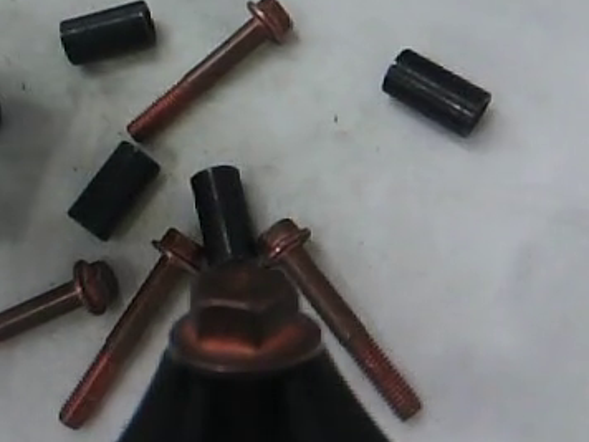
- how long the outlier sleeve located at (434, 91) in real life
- Around 3.6 centimeters long.
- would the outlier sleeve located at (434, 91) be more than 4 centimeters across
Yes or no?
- no
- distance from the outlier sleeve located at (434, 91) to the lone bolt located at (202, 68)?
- Roughly 8.6 centimeters.
